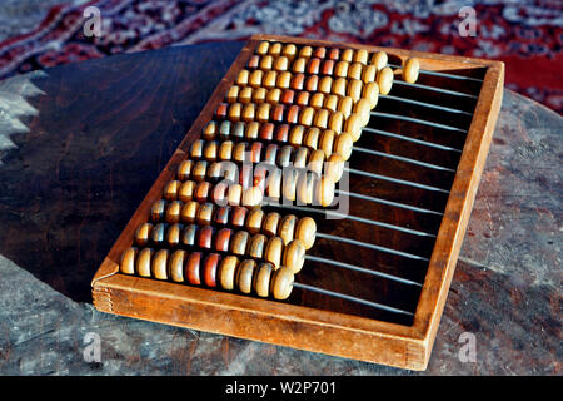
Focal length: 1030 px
Could you work out the distance between the abacus @ [314, 201] and the wooden abacus frame @ [305, 317]? Reply in plain English.

Close to 0.097 m.

0.34 m of clearance, enough for the abacus @ [314, 201]?

yes

Do you know how wide the wooden abacus frame @ [305, 317] is? Reply in plain English.

I'd put it at 0.206 m.

How far is the wooden abacus frame @ [305, 317] from me, looking through this camera? Reply in plain English.

About 0.523 m.

